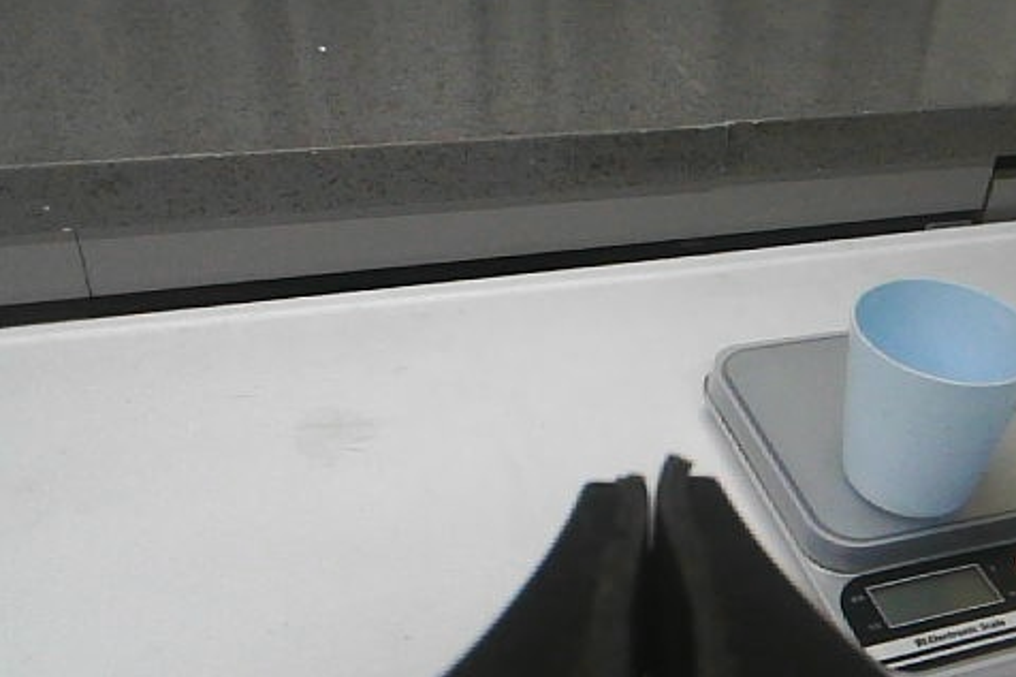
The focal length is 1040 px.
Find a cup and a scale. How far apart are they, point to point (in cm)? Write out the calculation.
Cup: pixel (942, 357), depth ≈ 46.5 cm
Scale: pixel (1014, 588), depth ≈ 44.5 cm
Difference in the image plane ≈ 9.9 cm
Depth difference = 46.5 − 44.5 = 2.0 cm
Distance = √(difference in the image plane² + depth difference²) = √(9.9² + 2.0²) = 10.1 cm
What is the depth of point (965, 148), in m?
0.721
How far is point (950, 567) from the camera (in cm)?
45.3
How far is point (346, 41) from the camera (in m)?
0.726
